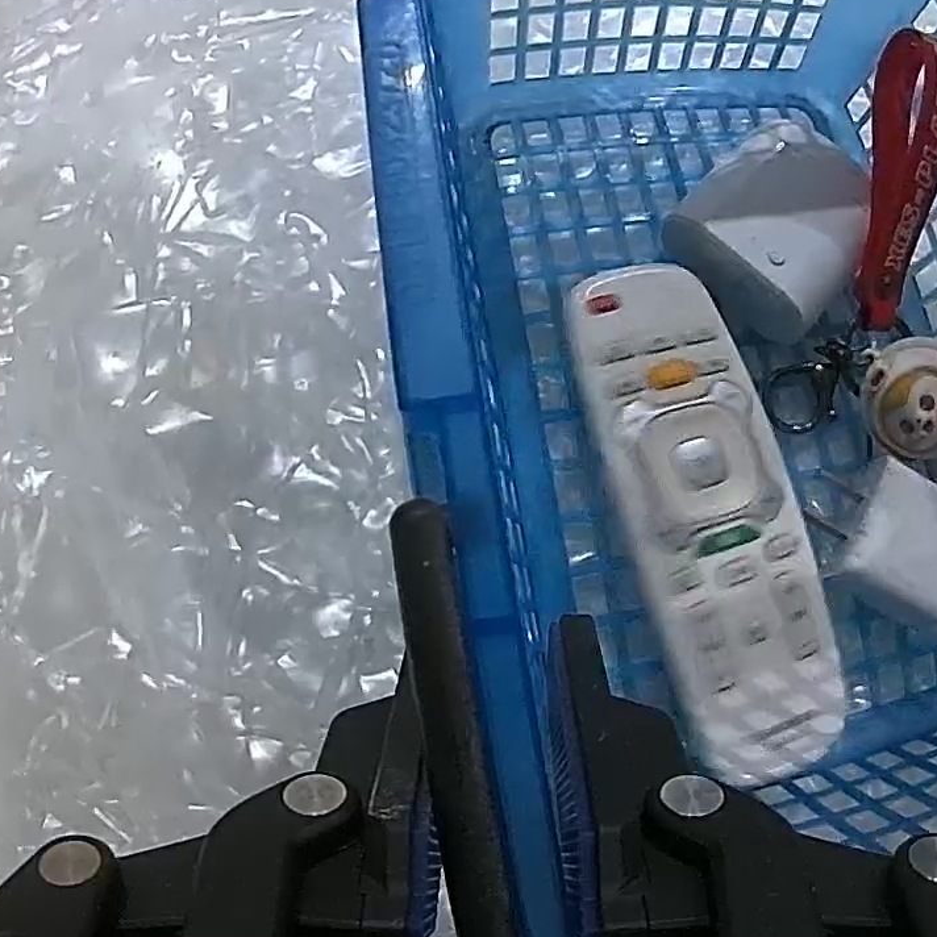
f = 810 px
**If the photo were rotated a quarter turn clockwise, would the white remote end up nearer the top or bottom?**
bottom

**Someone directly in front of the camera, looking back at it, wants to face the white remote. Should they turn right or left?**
left

